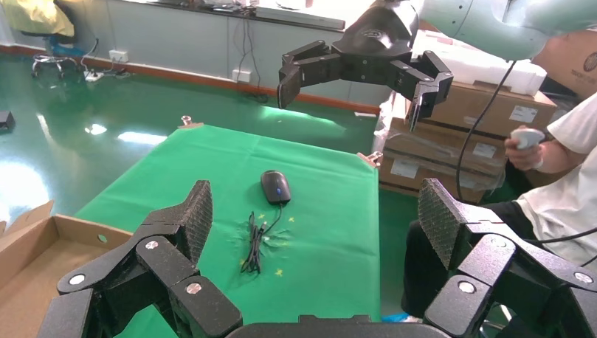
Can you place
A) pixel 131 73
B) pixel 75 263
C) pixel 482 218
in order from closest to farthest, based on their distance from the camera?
pixel 482 218 < pixel 75 263 < pixel 131 73

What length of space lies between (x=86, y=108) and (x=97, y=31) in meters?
0.981

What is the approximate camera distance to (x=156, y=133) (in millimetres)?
2323

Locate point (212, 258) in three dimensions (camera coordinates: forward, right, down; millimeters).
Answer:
(559, -150, 158)

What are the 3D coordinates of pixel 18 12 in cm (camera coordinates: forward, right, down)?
(261.7, -230.3, -128.8)

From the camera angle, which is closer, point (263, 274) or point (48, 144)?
point (263, 274)

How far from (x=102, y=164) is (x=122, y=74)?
171.4 centimetres

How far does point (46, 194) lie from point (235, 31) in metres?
1.913

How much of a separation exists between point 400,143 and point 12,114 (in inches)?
108.47

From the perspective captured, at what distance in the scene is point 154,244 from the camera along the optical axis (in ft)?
0.338

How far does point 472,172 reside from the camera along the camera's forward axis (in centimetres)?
181.5

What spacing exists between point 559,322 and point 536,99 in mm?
1885

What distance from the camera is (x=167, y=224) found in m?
0.117

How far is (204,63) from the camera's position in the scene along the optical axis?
3018mm

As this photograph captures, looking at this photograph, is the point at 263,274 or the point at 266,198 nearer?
the point at 263,274

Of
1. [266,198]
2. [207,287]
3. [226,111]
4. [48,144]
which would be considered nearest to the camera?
[207,287]

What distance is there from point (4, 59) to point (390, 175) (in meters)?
4.136

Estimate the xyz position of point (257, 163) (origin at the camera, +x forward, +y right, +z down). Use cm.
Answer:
(82.1, -10.4, -1.4)

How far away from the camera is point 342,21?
2.587 meters

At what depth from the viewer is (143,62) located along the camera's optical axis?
3.138 m

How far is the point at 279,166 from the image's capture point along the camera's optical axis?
2.678 ft

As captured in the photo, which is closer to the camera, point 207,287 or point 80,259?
point 207,287

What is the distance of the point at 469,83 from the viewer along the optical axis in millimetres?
1664
